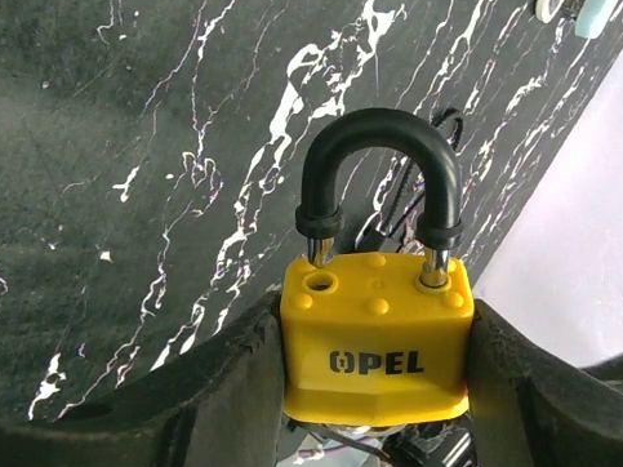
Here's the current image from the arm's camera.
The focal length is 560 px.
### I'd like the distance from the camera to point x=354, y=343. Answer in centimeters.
About 12.3 centimeters

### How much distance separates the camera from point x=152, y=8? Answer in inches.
About 7.8 inches

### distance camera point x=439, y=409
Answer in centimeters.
About 12.8 centimeters

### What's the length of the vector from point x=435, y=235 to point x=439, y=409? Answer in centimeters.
About 4.3 centimeters

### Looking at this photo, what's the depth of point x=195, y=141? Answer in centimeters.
About 24.7 centimeters

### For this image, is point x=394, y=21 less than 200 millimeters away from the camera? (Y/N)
N

